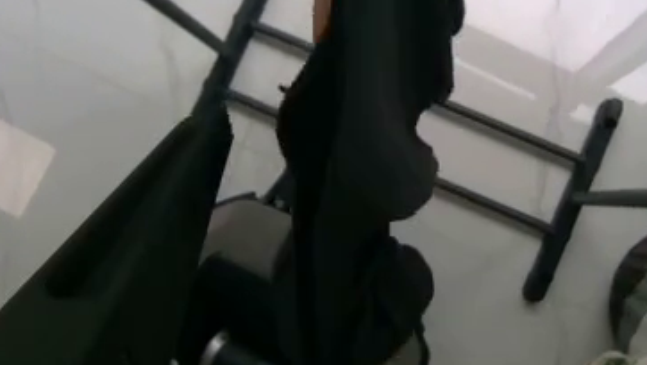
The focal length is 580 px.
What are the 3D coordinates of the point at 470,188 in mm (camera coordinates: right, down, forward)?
(280, 12, 1081)

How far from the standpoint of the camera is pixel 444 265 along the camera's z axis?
1098 mm

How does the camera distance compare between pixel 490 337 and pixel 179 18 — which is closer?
pixel 179 18

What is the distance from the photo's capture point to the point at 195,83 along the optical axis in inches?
46.06

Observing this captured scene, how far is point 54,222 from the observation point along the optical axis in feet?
3.98

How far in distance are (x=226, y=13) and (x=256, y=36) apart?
77 millimetres

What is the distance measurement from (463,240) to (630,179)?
33.6cm

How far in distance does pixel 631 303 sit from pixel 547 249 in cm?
20.5

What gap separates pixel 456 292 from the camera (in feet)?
3.60

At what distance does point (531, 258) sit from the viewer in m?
1.07

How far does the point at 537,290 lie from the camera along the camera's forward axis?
3.427 ft

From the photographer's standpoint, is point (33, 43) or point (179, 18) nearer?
point (179, 18)

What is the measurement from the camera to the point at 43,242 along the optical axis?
47.86 inches

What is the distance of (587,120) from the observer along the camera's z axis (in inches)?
41.05

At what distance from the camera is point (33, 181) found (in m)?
1.22

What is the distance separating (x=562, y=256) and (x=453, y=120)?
1.080 feet

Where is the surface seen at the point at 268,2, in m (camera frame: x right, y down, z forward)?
(-0.105, -0.353, 1.142)

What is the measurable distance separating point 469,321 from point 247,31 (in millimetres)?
697

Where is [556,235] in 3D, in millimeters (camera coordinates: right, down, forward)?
(427, 98, 1029)

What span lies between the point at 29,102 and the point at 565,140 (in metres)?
1.05
